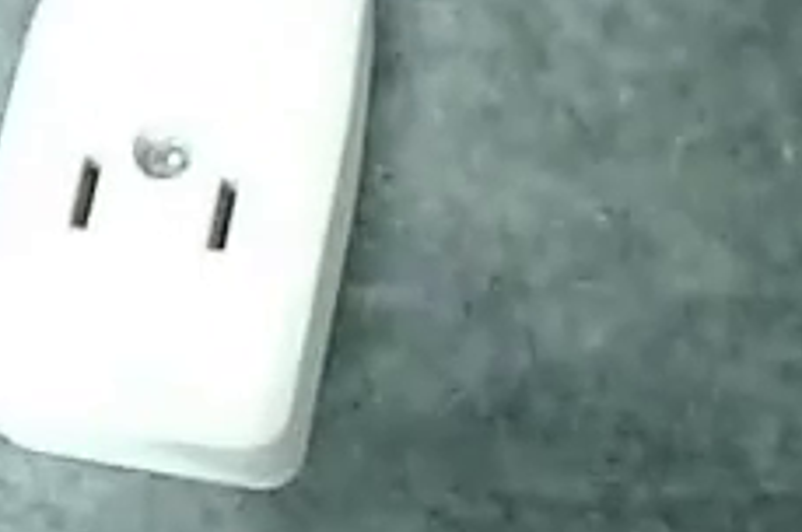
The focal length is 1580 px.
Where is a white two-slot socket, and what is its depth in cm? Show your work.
Position in the image: (162, 236)
Endpoints: (6, 119), (355, 194)
Apparent size = sqrt((355 - 6)**2 + (194 - 119)**2) = 357 px
Real size ~ 3.1 cm
Depth = focal length * real size / apparent size = 1580 * 3.1 / 357 = 13.7 cm
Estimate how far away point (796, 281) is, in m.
0.15
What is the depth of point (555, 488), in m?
0.15
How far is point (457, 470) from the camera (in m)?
0.15
